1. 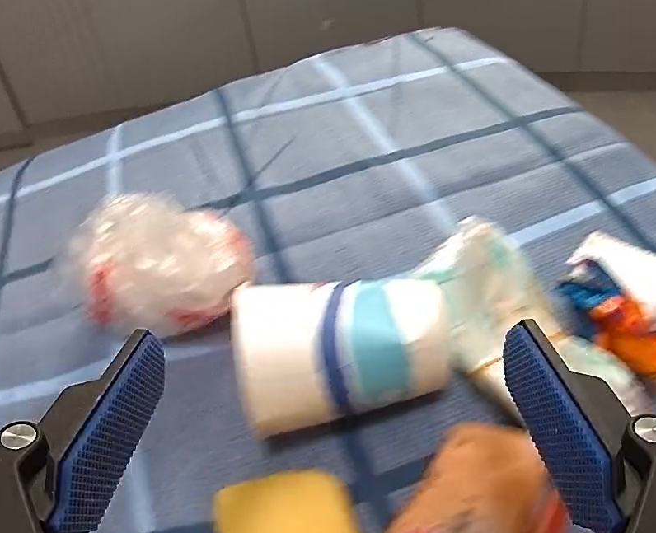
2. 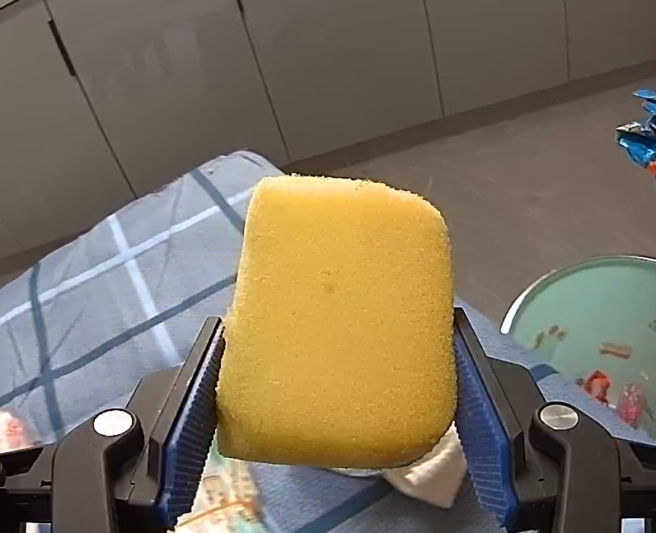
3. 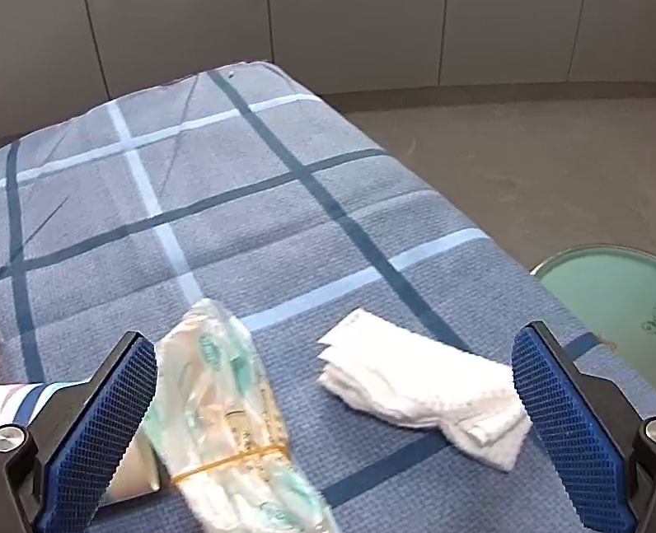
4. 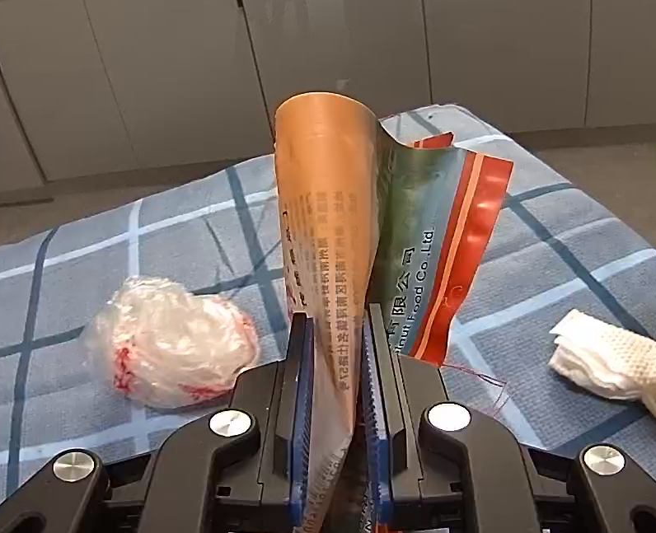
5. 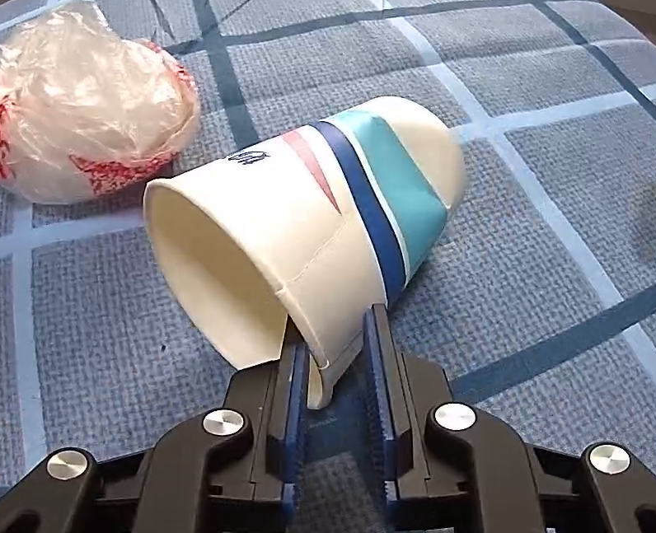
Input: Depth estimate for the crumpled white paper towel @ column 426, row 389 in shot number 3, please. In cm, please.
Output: 22.4cm
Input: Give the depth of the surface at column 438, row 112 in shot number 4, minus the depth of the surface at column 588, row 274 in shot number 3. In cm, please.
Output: 8.1cm
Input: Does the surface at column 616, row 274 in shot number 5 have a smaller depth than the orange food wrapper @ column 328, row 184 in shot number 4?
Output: No
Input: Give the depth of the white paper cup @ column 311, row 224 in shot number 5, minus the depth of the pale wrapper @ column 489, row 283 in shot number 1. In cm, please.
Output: -11.7cm
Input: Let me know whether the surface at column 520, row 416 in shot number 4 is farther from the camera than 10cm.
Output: Yes
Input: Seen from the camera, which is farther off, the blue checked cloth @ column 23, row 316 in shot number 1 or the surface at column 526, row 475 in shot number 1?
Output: The blue checked cloth @ column 23, row 316 in shot number 1
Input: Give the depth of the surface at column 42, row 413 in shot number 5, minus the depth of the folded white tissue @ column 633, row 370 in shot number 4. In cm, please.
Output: -10.0cm
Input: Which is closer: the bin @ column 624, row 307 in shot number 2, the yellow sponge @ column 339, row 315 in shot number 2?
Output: The yellow sponge
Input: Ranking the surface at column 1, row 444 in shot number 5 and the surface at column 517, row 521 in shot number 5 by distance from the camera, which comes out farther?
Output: The surface at column 1, row 444 in shot number 5
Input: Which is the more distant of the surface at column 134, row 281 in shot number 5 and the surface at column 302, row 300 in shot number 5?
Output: The surface at column 134, row 281 in shot number 5
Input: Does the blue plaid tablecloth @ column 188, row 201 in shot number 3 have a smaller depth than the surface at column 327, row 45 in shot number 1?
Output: Yes
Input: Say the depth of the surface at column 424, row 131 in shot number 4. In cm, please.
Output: 50.8cm
